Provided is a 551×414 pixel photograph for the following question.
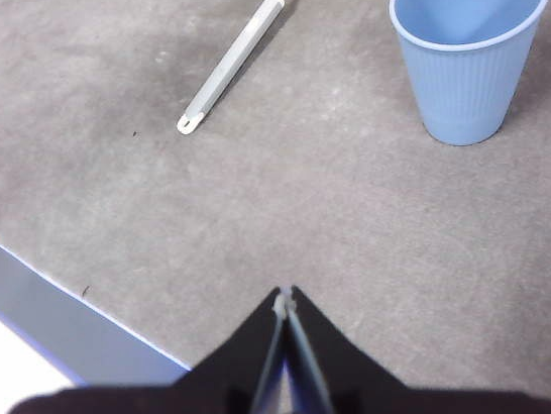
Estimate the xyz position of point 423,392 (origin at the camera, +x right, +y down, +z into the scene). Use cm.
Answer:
(1.9, 2.4, 5.8)

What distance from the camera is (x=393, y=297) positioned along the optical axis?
11.58 inches

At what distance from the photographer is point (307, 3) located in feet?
1.495

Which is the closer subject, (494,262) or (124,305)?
(494,262)

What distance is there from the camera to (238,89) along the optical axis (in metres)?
0.433

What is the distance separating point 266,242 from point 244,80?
0.175 m

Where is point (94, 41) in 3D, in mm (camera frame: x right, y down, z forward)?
(-215, -196, 550)

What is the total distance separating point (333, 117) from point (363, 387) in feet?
1.050

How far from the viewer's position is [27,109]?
1.742ft

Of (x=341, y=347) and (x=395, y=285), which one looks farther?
(x=395, y=285)

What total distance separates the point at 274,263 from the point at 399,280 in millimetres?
90

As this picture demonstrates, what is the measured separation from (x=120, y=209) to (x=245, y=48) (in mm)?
192

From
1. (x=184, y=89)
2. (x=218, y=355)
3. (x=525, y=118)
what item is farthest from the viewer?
(x=184, y=89)

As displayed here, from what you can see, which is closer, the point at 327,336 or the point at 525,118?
the point at 327,336

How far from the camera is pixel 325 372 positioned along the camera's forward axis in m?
0.084

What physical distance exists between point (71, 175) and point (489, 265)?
38.2 centimetres

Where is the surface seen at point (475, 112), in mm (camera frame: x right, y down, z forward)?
(127, -60, 287)

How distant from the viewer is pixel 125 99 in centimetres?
48.2

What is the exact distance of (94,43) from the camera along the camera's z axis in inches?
21.57

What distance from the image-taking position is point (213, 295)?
13.38 inches

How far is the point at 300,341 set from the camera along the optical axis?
99 millimetres

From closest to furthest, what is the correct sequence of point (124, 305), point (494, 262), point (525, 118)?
point (494, 262) < point (525, 118) < point (124, 305)

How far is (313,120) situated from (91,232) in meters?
0.220
